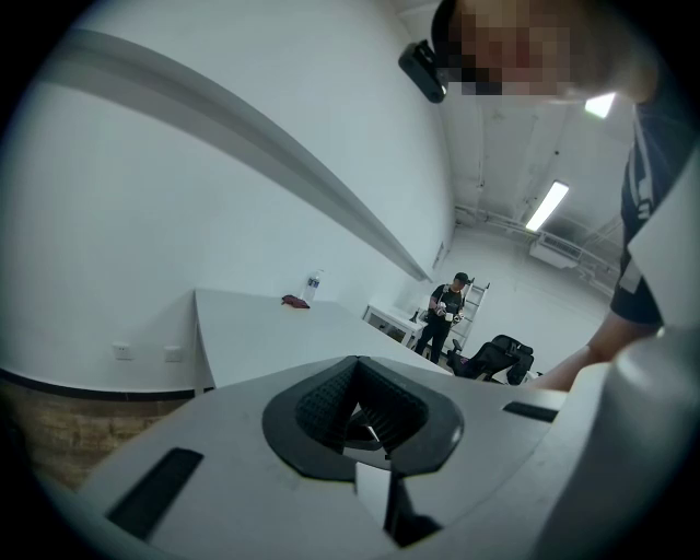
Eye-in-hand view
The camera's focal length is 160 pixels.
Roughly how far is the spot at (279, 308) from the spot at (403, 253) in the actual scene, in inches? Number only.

51.3

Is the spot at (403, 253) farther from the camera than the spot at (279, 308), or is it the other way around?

spot at (403, 253)

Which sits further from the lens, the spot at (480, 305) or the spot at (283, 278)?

spot at (480, 305)

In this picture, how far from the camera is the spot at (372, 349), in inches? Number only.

28.8

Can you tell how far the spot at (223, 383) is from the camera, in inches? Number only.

10.5

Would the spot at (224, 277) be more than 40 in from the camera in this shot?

No

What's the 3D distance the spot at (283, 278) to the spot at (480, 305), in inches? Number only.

127.8

